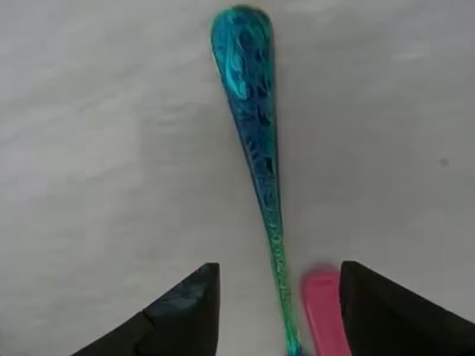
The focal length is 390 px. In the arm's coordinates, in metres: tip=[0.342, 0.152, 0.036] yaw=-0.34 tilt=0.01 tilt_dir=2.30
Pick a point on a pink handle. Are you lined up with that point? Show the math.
Pink handle: at (322, 278)
Going straight down, the gripper lands at: (268, 236)
Gap right in the image ≈ 0.021 m
Gap up in the image ≈ -0.016 m
Image right, in the arm's axes = (cos(yaw), sin(yaw)) = (cos(-0.34), sin(-0.34)) = (0.943, -0.333)
Image up, in the arm's axes = (-sin(yaw), cos(yaw)) = (0.333, 0.943)
Move = gap right × image right + gap up × image up = 0.021 × (0.943, -0.333) + (-0.016) × (0.333, 0.943) = (0.014, -0.022) m
Target = tip + move = (0.342, 0.152) + (0.014, -0.022) = (0.356, 0.130) m
Distance to move = √(0.014² + (-0.022)²) = 0.026 m
Lined up (within 0.02 m)? 0.026 ≥ 0.02, so no
